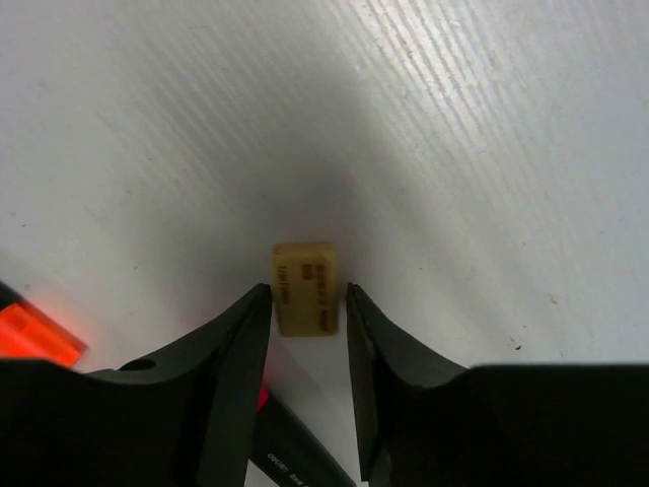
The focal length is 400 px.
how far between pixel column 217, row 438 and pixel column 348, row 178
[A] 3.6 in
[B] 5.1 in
[A] 3.6 in
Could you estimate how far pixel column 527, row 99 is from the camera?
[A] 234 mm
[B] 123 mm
[B] 123 mm
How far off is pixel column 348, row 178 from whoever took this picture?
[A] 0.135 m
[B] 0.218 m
[A] 0.135 m
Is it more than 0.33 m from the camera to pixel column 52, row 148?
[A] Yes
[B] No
[B] No
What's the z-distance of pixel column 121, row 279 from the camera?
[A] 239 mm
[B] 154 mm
[B] 154 mm
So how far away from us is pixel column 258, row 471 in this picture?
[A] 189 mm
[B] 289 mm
[A] 189 mm
